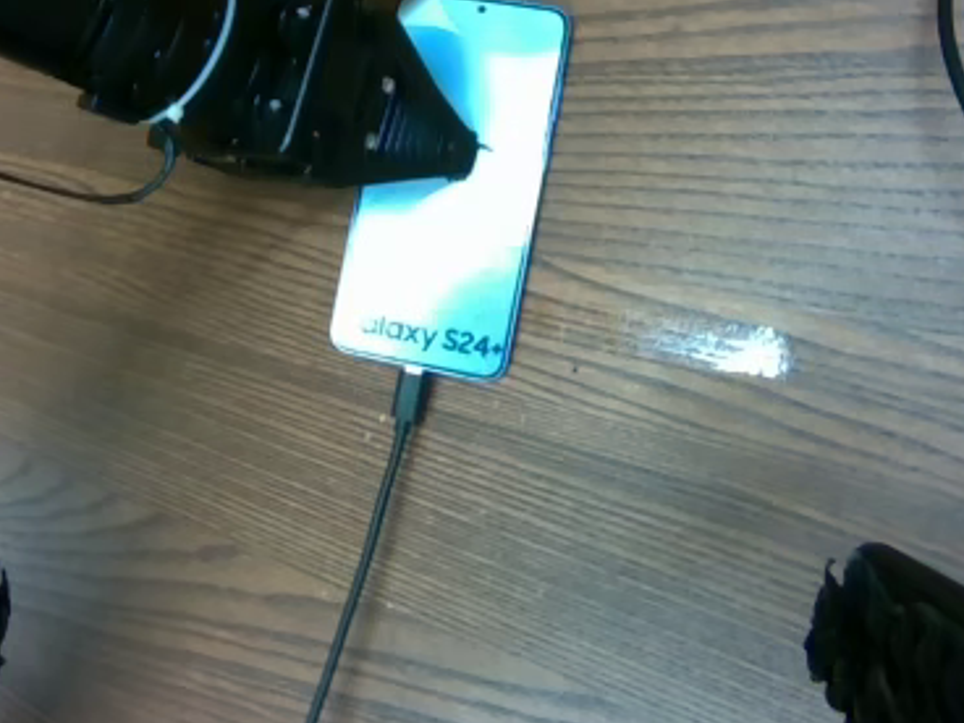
Looking down the gripper's axis, the fingertips are behind the phone by 27 centimeters.
